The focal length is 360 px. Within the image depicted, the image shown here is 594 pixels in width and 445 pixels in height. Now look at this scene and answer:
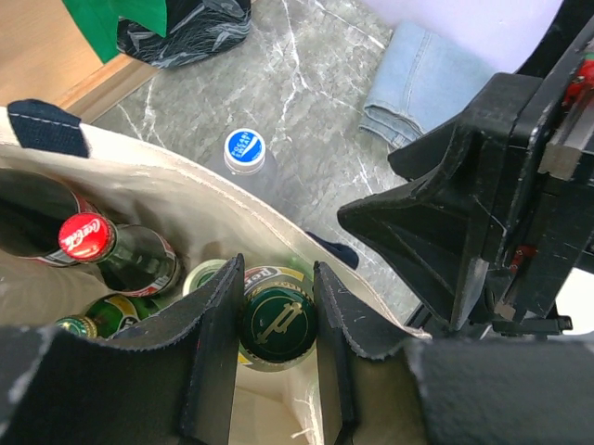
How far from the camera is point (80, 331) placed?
0.238 meters

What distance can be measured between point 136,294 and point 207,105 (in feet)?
0.960

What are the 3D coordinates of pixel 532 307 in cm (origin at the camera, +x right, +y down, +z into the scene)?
(8.5, 3.0, 12.9)

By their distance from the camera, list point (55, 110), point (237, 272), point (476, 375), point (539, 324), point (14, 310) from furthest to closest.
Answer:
point (539, 324) → point (14, 310) → point (55, 110) → point (237, 272) → point (476, 375)

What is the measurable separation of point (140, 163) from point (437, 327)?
1.327 ft

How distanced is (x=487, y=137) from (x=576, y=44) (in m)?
0.038

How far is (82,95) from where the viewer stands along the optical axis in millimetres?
413

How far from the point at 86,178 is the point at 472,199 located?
10.07 inches

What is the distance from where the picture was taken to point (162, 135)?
1.544 feet

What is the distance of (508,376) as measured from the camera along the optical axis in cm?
3.3

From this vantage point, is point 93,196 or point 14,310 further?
point 93,196

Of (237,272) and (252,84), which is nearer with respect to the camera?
(237,272)

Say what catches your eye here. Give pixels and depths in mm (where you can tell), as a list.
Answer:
- bag (168, 190): 273 mm
- green bottle (279, 326)

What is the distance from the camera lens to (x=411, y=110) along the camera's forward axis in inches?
19.16

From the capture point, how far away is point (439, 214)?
5.25 inches

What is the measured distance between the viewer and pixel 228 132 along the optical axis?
19.18 inches

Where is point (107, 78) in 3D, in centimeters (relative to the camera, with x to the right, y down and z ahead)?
(-22.1, -17.2, 42.2)

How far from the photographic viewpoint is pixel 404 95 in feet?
1.620
